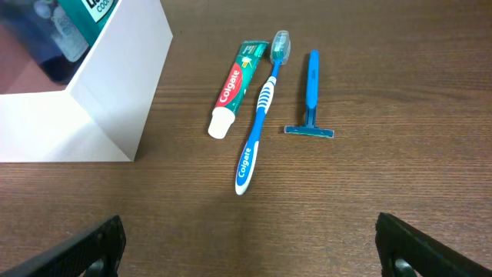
The toothbrush at pixel (280, 45) sits 22.6 cm from the gripper's fingertips.
The axial distance from the jaws to the Colgate toothpaste tube at pixel (251, 50) is 22.8 cm.
In the left-right direction, the blue razor at pixel (308, 130) is displaced from the claw by 5.7 cm right.
To line the gripper up with the Colgate toothpaste tube at pixel (251, 50), it should move 0.8 cm right and 4.4 cm up.
